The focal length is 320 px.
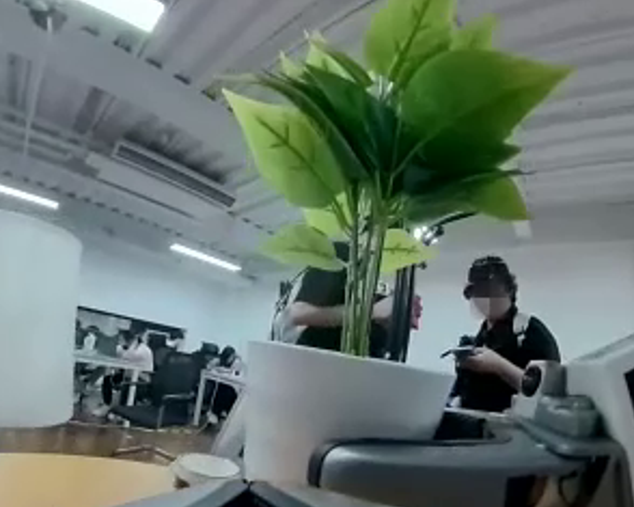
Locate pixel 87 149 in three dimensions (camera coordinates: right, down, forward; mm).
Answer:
(-2025, -1053, 2552)

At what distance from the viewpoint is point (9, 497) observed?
26.6cm

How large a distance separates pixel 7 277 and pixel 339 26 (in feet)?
7.192

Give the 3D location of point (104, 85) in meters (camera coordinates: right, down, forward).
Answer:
(-1.332, -1.200, 1.850)

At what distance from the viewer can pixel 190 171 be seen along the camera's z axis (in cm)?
311.6

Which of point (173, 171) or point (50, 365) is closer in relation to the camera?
point (50, 365)

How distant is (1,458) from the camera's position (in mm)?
360

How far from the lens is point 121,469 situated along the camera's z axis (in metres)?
0.515

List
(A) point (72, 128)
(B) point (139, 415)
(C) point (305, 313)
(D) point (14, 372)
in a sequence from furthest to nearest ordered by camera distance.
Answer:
(A) point (72, 128), (B) point (139, 415), (C) point (305, 313), (D) point (14, 372)

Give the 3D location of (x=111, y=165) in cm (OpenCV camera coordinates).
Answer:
(-186.0, -91.0, 269.8)

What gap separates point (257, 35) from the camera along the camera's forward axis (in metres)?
1.935

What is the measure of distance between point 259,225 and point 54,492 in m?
4.412

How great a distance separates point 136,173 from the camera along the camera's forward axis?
2848 millimetres

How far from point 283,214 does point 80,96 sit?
2.616 metres

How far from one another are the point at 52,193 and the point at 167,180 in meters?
2.248

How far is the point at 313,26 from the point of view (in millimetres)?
1869

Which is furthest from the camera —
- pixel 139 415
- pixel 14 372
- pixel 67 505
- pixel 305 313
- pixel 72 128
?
pixel 72 128

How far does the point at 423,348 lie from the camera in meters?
3.493

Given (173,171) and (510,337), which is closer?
(510,337)

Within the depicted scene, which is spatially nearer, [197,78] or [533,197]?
[197,78]

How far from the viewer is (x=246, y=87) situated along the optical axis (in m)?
2.348

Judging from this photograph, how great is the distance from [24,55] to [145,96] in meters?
0.859

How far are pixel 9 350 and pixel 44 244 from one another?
0.298ft
